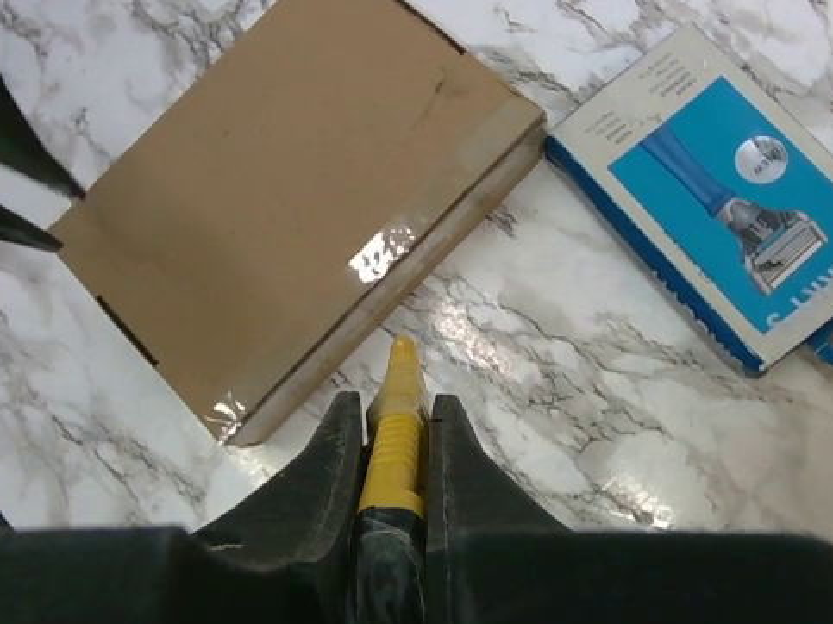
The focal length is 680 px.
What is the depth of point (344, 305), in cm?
37.9
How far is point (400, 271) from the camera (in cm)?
39.4
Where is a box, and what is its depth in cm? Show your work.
Pixel: (345, 143)
Edge pixels: (141, 349), (451, 39)
Size in pixels = sqrt((451 - 141)**2 + (349 - 39)**2) = 438 px
Actual size ~ 25.8 cm
Distance = focal length * actual size / size in pixels = 680 * 25.8 / 438 = 40.1 cm
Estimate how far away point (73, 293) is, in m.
0.478
